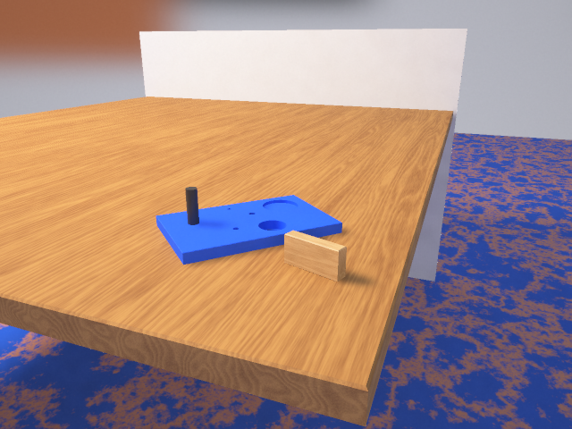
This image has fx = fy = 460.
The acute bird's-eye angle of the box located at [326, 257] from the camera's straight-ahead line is 51°.
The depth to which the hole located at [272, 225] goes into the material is 0.009 metres.
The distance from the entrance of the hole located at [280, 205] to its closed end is 0.004 metres.
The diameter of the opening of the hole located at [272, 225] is 0.030 metres.
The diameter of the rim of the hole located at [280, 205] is 0.042 metres.
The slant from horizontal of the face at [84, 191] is 0°.
